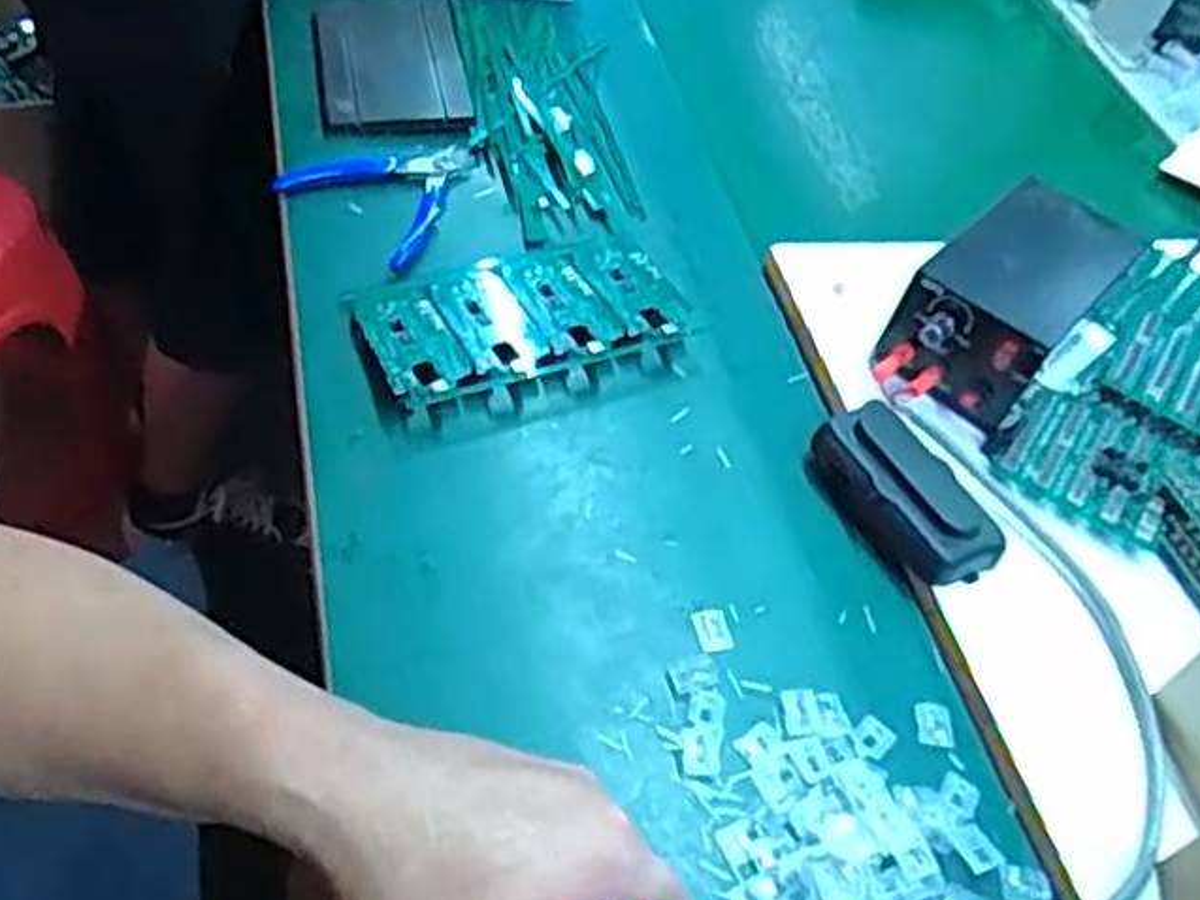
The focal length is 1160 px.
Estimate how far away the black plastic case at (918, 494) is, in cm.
60.3
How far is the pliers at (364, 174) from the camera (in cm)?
75.1
